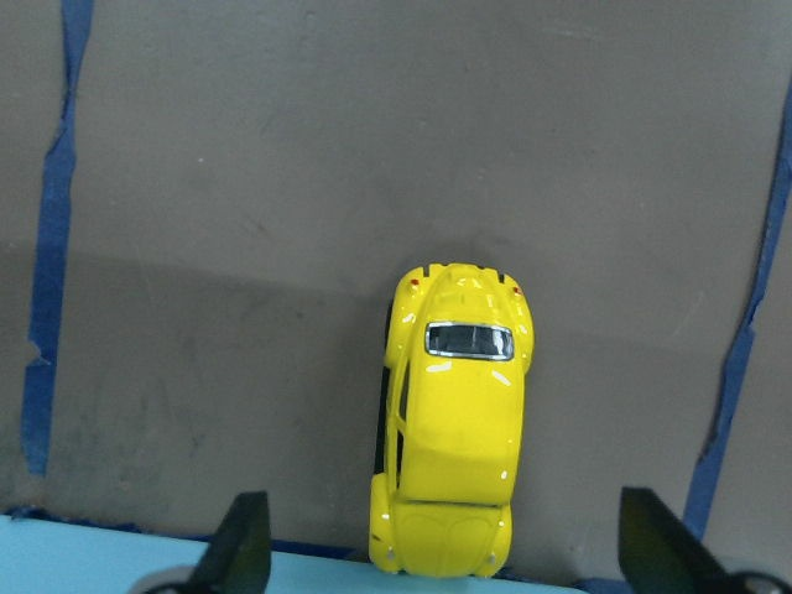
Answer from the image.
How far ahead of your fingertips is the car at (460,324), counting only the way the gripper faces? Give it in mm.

Around 17 mm.

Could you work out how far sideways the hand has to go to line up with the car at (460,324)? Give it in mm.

Right 7 mm.

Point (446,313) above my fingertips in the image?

Yes.

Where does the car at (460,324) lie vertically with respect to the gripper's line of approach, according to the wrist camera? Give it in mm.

Up 49 mm.

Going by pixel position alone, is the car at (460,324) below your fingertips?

No.

